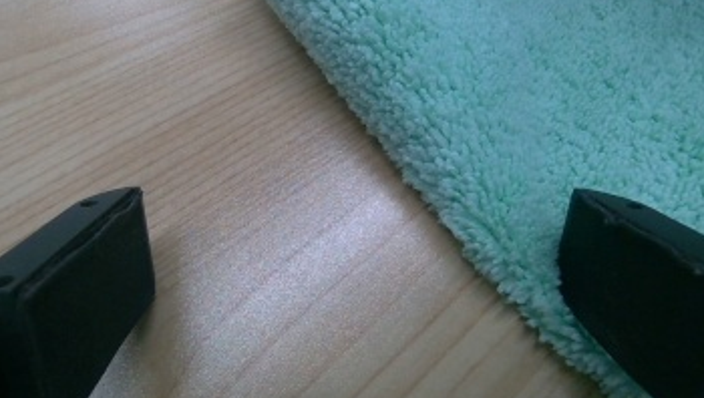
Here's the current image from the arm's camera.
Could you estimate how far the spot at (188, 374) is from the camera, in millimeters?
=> 87 millimeters.
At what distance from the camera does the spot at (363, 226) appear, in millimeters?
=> 105 millimeters.
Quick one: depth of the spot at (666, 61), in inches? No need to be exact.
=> 5 inches.
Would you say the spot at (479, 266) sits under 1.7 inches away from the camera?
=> No.
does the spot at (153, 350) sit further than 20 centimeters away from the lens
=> No.
